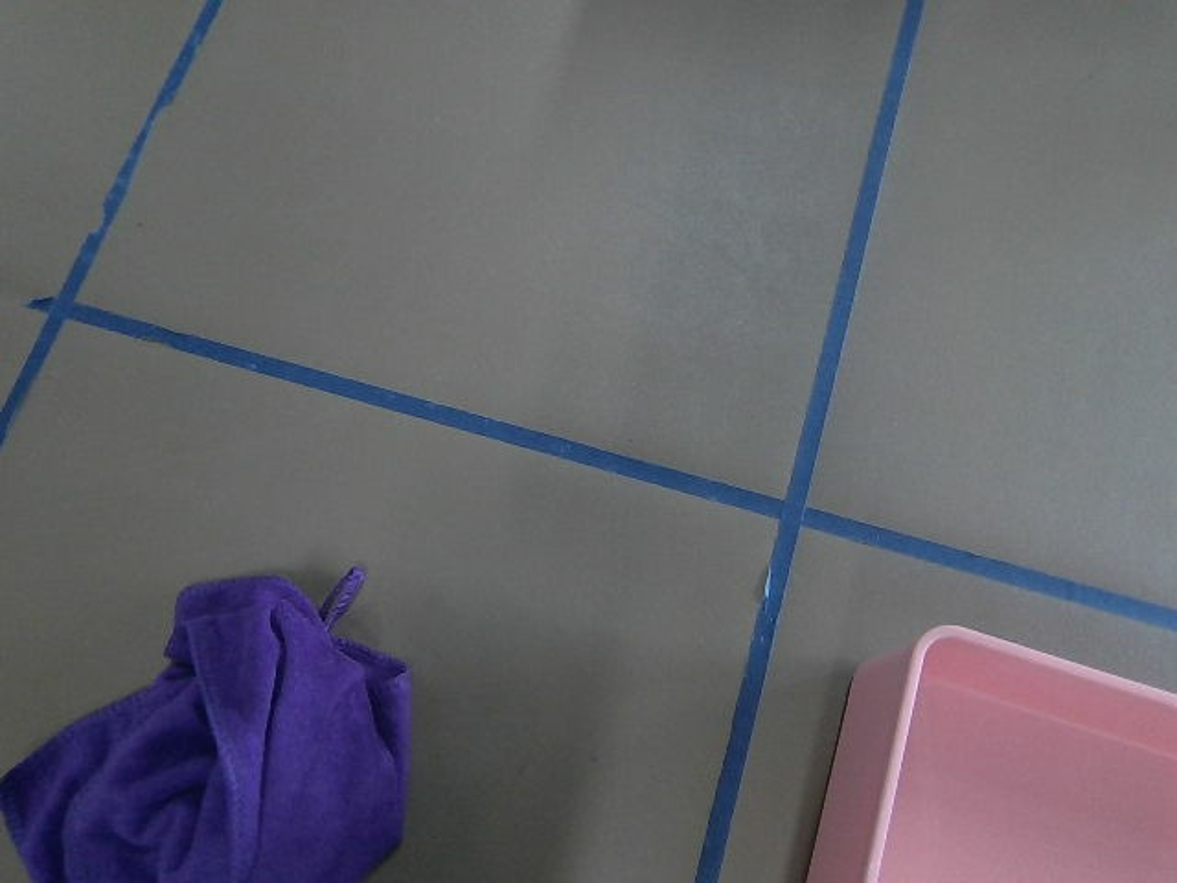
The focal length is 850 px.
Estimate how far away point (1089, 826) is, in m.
0.374
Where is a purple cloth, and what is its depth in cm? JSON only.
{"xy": [254, 764], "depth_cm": 33.7}
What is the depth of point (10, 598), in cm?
41.7
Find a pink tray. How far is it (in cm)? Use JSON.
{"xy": [995, 762], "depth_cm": 38.3}
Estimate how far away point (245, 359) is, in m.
0.446
